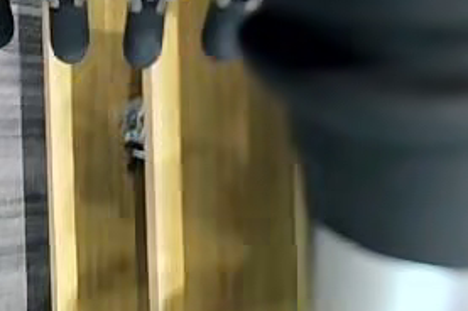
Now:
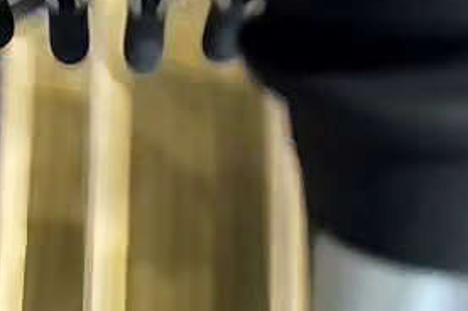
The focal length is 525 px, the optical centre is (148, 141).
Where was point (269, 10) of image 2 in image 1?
on the gripper
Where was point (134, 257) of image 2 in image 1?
[187, 165]
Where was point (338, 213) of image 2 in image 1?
on the gripper
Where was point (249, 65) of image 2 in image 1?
on the gripper
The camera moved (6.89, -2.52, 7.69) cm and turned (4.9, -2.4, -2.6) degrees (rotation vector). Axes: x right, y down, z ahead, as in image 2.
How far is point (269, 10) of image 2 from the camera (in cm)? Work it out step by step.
Match in image 1: it moves with the camera, so can't triangulate
Estimated depth ≈ 5.8 cm
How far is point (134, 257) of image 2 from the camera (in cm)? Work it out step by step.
Match in image 1: (187, 165)
Lens distortion: small
Corrected for the turn = (187, 165) rotated by (-4.9, 2.4, 2.6) degrees = (207, 213)
Shift in x = 207 - 134 = 73 px
Pixels from centre = 207 - 148 = 59 px
Depth = (focal length · move right - pixels from centre · move ahead) / shift = (525 · 6.89 - 59 · 7.69) / 73 = (3617.25 - 453.71) / 73 = 3163.54 / 73 = 43.3 cm
